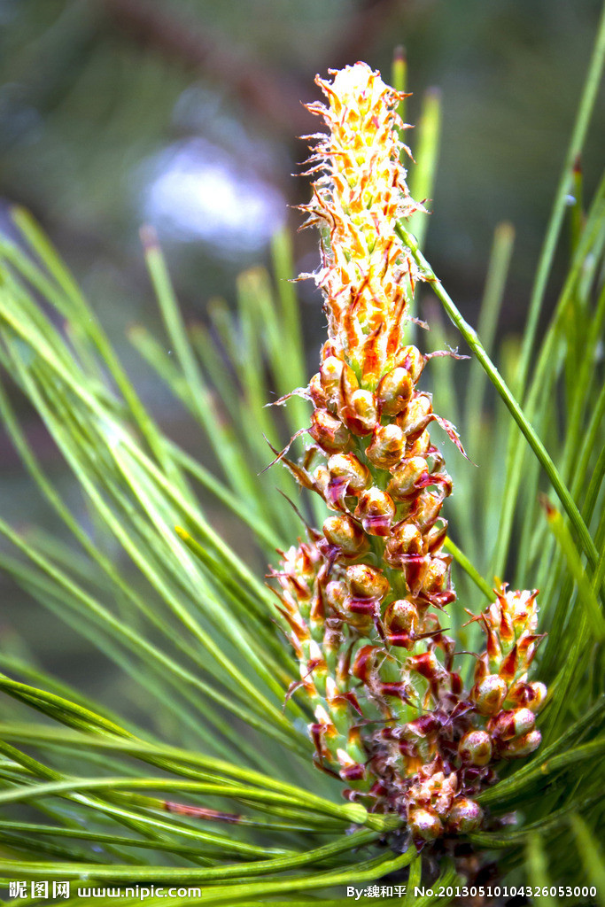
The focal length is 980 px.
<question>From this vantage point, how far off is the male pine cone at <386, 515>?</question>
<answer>0.110m</answer>
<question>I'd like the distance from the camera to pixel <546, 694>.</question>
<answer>0.118m</answer>
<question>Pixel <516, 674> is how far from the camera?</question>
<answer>0.116m</answer>
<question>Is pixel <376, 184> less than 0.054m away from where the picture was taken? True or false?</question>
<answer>False</answer>
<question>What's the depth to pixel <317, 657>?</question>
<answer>0.121m</answer>
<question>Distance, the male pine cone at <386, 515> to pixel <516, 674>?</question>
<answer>0.026m</answer>
